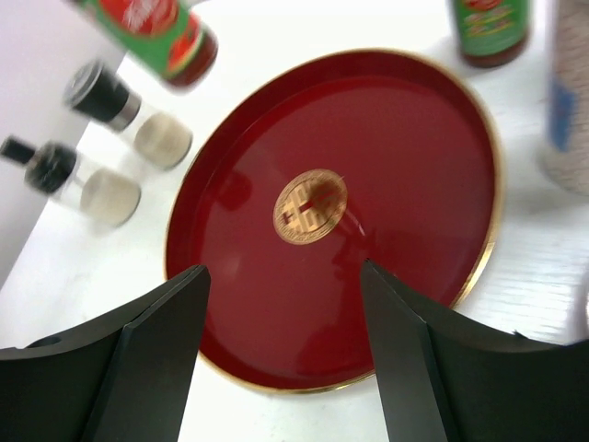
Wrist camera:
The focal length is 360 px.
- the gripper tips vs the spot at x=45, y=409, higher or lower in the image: higher
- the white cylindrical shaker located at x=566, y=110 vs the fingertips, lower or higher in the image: higher
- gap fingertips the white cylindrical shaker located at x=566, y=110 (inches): 6.0
